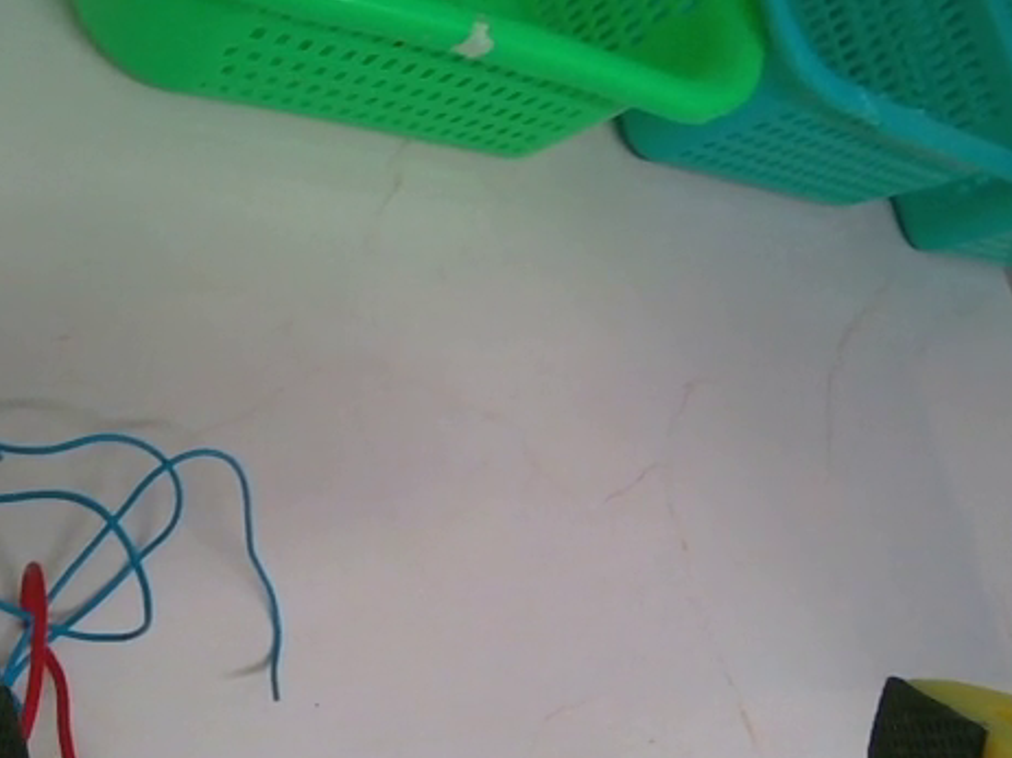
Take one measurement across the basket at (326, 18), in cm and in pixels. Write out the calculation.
Physical size ≈ 23.6 cm
Opposite edges: (79, 18), (752, 18)
Apparent size = 752 − 79 = 673 px
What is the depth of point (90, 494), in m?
0.234
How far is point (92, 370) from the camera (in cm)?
24.4
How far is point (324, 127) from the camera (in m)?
0.319
